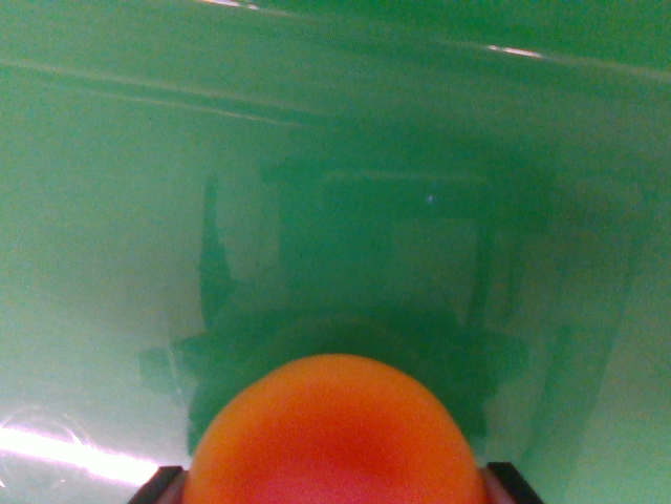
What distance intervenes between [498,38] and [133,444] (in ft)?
0.43

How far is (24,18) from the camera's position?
14.8cm

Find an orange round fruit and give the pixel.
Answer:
(336, 436)

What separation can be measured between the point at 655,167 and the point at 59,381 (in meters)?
0.15

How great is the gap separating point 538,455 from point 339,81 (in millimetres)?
103

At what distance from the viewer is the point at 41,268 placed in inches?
6.06

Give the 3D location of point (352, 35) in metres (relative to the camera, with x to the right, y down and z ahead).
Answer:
(0.003, -0.052, 0.149)

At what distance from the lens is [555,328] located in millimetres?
156

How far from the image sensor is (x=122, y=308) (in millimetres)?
155

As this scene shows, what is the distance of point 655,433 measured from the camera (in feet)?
0.52

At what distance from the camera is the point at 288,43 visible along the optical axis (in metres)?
0.15

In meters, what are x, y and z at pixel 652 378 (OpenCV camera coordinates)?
(0.076, 0.029, 0.158)

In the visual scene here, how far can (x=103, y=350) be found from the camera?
0.512 ft

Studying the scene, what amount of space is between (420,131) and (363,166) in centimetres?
1.6

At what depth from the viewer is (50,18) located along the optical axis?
0.15m
